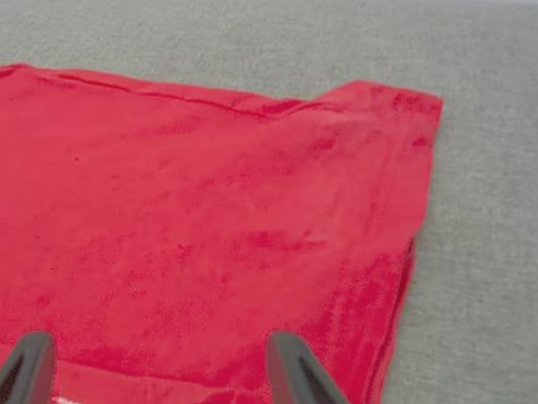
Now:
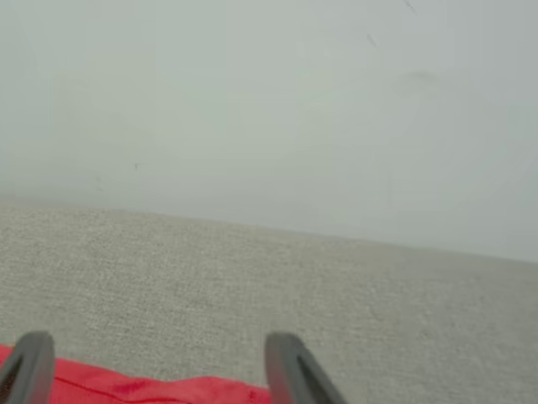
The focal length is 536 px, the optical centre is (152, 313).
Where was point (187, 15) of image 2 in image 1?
out of view
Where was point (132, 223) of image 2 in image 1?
[276, 6]
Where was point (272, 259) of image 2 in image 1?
[446, 32]
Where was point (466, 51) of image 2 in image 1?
out of view
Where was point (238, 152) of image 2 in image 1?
out of view
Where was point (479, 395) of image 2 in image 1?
out of view
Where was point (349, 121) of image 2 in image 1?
out of view
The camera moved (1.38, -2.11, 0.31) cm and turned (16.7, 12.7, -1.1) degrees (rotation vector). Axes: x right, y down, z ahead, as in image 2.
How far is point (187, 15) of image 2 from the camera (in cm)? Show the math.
Same point in image 1: out of view, so can't triangulate
Depth ≈ 42.8 cm
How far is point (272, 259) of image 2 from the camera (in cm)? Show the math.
Same point in image 1: (446, 32)
Lens distortion: too large to triangulate
Depth ≈ 31.9 cm
